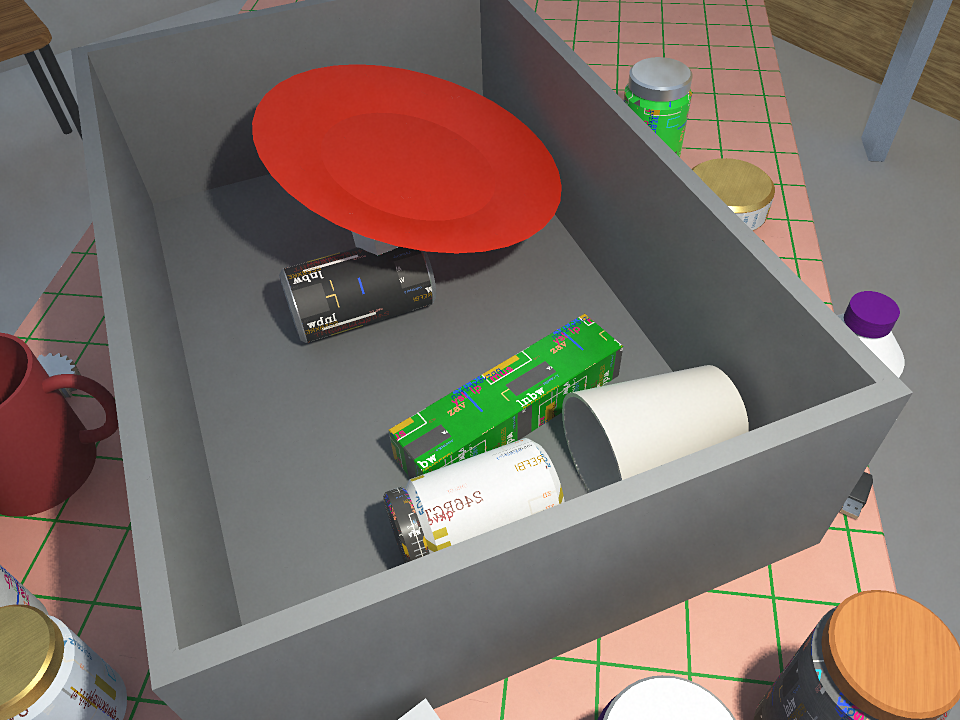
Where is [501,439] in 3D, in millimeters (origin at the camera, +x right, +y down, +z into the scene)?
(16, 60, 592)

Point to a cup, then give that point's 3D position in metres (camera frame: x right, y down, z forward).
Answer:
(649,422), at (0.111, 0.041, 0.514)

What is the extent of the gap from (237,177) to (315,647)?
60.5 centimetres

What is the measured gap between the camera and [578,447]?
58.7 centimetres

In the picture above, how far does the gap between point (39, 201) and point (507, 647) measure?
2239mm

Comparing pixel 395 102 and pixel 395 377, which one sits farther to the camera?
pixel 395 102

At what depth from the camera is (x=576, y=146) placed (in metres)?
0.691

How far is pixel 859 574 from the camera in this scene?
533mm

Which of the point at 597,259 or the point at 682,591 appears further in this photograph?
the point at 597,259

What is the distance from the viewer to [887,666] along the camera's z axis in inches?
13.77

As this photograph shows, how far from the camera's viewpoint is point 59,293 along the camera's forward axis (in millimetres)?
741

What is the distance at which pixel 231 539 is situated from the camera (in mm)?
563

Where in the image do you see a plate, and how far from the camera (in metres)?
[406,158], 0.676 metres

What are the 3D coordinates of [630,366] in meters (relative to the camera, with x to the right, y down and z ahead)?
(0.126, 0.005, 0.656)

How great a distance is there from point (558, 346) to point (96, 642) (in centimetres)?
38.6

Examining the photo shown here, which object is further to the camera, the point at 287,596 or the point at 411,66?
the point at 411,66

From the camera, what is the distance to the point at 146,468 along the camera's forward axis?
0.405 metres

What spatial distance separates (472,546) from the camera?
0.370 meters

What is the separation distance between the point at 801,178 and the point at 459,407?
1.565 ft
